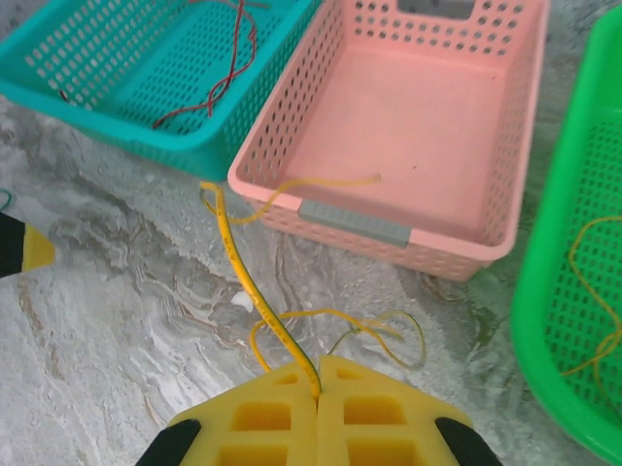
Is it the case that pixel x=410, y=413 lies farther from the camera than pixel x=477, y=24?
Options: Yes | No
No
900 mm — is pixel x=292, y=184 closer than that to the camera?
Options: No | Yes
Yes
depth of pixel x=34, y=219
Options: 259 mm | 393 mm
393 mm
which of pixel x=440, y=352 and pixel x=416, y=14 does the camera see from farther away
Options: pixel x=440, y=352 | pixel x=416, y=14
pixel x=416, y=14
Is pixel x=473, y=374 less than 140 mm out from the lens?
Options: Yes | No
No
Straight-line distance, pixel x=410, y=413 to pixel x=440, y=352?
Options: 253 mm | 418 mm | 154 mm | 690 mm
253 mm
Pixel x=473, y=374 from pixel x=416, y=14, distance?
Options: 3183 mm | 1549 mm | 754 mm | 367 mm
367 mm
